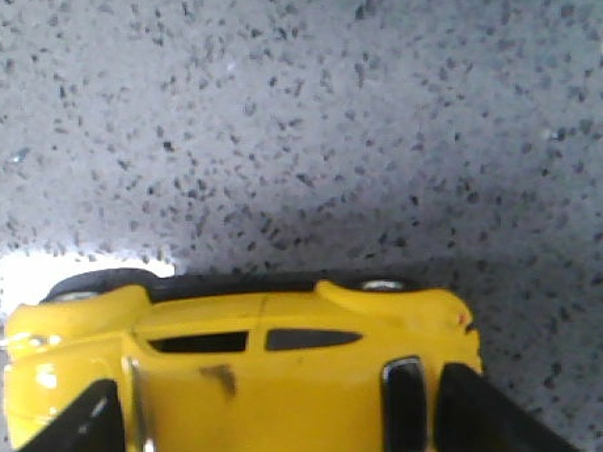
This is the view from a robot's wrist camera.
Input: Which one is more distant from the lens: the point at column 498, row 201 or the beetle located at column 266, row 404? Tell me briefly.
Output: I'd go with the point at column 498, row 201.
Input: So how far is the beetle located at column 266, row 404 from the point at column 144, row 385, in centimetres? Tell me briefly.
Output: Looks like 2.2 centimetres.
Input: does the point at column 282, row 294 sit closer to the lens than the point at column 535, row 438 does
Output: No.
Input: Along the viewing direction, how far away is the point at column 471, row 77, in centimetres? Tell me briefly.
Output: It's about 14.4 centimetres away.
Input: please estimate depth for the point at column 139, row 444
Answer in centimetres. Tell me briefly.
Output: I'd say 11.3 centimetres.
Input: How far off is the point at column 139, row 444 from the point at column 282, row 294, in centimetres? Tell me briefly.
Output: I get 4.2 centimetres.
Input: Do you think the point at column 59, row 269 or the point at column 144, row 385 is closer to the camera? Tell me briefly.
Output: The point at column 144, row 385, it seems.
